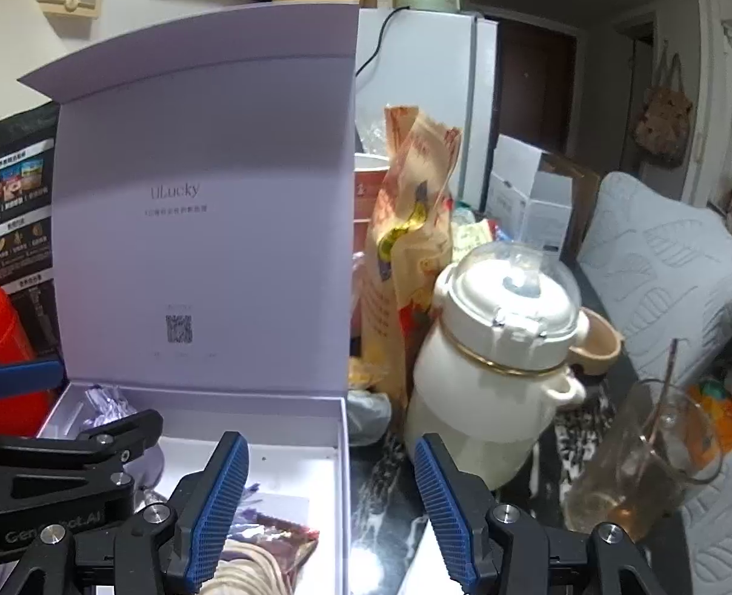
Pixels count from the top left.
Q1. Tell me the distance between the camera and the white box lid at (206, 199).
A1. 8.2 in.

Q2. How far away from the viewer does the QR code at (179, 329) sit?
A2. 8.7 in.

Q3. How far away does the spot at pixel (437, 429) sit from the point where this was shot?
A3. 8.4 in.

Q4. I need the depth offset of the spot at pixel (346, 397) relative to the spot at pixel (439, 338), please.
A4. 1.2 in.

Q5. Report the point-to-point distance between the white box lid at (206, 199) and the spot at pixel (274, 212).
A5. 1.7 in.

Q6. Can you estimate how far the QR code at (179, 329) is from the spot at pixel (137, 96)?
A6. 6.5 in.

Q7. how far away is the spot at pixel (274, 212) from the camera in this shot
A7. 8.4 in.

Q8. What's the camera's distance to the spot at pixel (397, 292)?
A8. 8.6 in.

